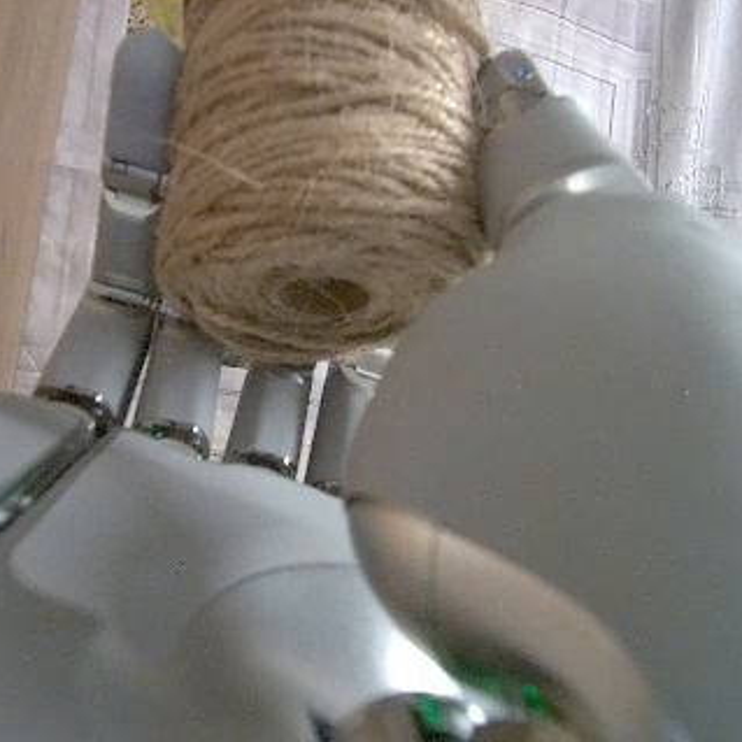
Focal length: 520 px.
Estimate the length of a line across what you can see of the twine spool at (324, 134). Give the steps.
Real size ≈ 5.8 cm
Edge pixels: (170, 134), (480, 134)
Apparent size = 480 - 170 = 310 px
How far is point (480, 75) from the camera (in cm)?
9.9
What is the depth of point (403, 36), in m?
0.091
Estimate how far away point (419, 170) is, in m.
0.088
